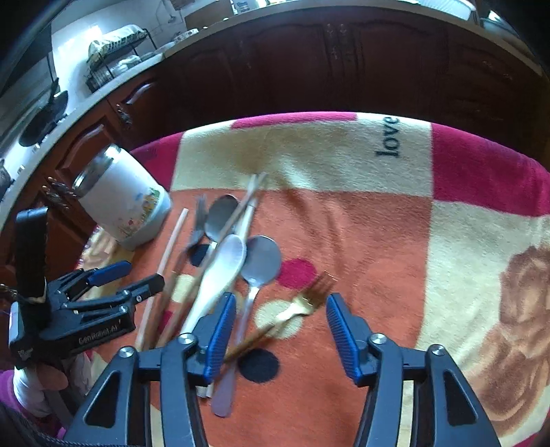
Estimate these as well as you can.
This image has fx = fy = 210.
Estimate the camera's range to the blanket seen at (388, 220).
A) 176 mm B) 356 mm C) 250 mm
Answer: A) 176 mm
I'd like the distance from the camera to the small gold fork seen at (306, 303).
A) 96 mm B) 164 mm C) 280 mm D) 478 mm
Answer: B) 164 mm
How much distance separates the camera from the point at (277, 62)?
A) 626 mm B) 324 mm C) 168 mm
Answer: A) 626 mm
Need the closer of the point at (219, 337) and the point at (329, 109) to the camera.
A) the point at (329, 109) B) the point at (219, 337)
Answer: B) the point at (219, 337)
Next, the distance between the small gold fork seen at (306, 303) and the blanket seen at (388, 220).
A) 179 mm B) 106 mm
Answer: B) 106 mm
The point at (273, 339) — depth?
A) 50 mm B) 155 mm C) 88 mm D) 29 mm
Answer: B) 155 mm
